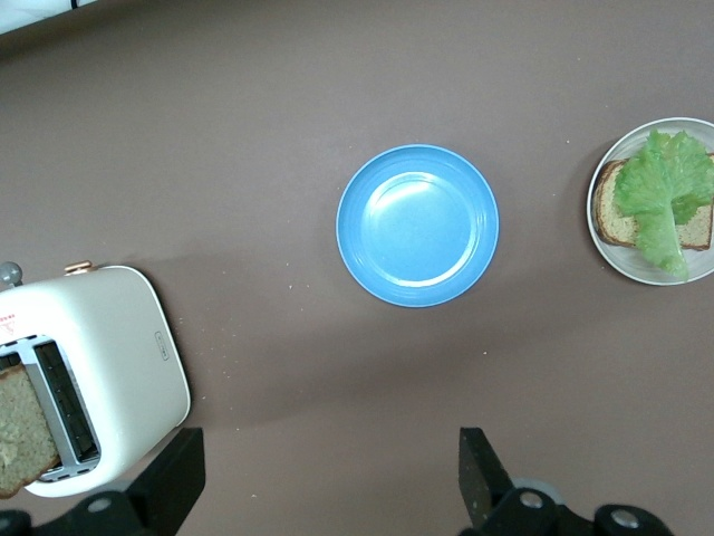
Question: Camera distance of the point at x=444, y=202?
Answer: ~21.4in.

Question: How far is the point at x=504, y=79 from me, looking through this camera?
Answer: ~20.9in.

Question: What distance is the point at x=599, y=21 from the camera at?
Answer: ~20.4in.

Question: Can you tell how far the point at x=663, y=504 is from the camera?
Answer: ~22.8in.

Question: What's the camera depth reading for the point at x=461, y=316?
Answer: ~22.3in.

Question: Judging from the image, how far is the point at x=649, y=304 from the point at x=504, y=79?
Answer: ~13.4in.

